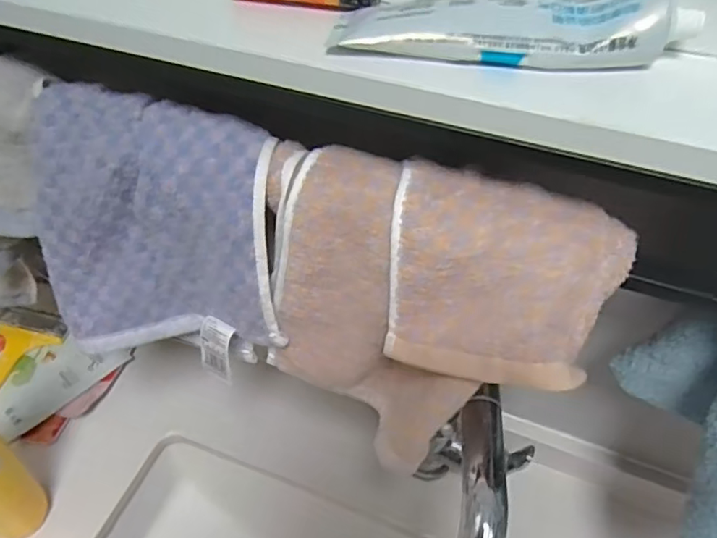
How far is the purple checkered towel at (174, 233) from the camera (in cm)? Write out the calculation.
Endpoints: (97, 85), (97, 354)
True size ≈ 17.8 cm
Size in the image = 354 - 85 = 269 px
Focal length ≈ 570 px
Distance from the camera = focal length · true size / size in the image = 570 · 17.8 / 269 = 37.7 cm
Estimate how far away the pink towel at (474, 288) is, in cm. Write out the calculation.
Endpoints: (274, 260), (634, 260)
True size ≈ 20.9 cm
Size in the image = 634 - 274 = 360 px
Distance from the camera = focal length · true size / size in the image = 570 · 20.9 / 360 = 33.1 cm
